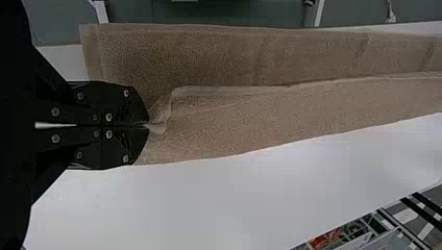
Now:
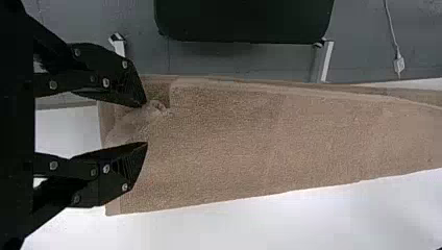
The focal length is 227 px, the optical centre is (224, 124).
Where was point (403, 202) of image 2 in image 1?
[384, 150]
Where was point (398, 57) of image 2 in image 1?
[390, 16]
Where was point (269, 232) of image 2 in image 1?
[258, 178]
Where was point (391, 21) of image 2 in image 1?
out of view
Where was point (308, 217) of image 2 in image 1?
[294, 163]
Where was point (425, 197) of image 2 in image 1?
[404, 145]
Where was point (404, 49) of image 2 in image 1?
[397, 7]
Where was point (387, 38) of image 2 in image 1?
out of view
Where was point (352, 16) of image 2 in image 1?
out of view
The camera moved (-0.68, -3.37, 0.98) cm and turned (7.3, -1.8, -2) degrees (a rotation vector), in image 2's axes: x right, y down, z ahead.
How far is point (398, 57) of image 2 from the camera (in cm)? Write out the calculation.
Match in image 1: (390, 16)
Lens distortion: small
With the camera's turn undone = (390, 16) rotated by (-7.3, 1.8, 2) degrees = (396, 53)
Parallax in y = 53 - 57 = -4 px, too small to triangulate
Depth by eye ≈ 139.6 cm
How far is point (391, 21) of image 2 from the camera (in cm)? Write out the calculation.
Match in image 1: out of view, so can't triangulate
Depth by eye ≈ 126.9 cm
